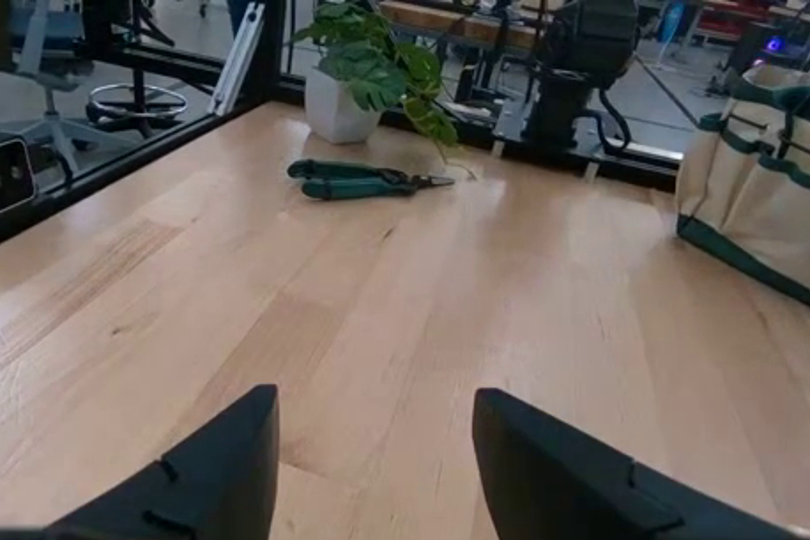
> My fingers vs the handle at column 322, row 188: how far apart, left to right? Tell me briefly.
From here, 1.9 cm to the left.
